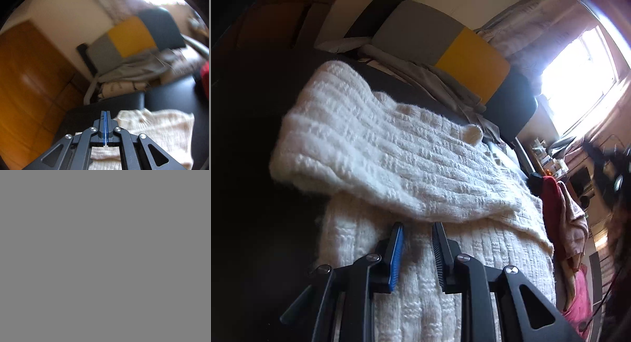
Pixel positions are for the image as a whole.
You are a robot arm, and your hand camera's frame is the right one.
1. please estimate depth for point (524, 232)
Approximately 21.9 cm
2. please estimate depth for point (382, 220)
Approximately 11.9 cm
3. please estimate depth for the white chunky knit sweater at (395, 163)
Approximately 13.8 cm
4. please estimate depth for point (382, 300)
Approximately 8.5 cm
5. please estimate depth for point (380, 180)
Approximately 11.6 cm
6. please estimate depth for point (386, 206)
Approximately 11.7 cm
